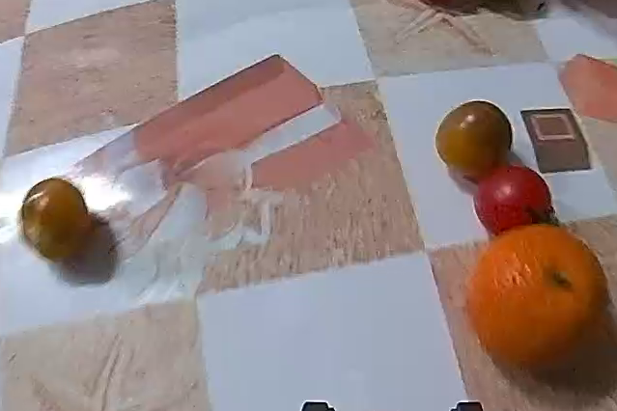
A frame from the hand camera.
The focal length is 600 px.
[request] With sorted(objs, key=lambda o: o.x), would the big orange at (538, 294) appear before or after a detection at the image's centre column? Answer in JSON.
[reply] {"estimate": "after"}
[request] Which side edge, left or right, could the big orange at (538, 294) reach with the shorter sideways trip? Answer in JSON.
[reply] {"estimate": "right"}
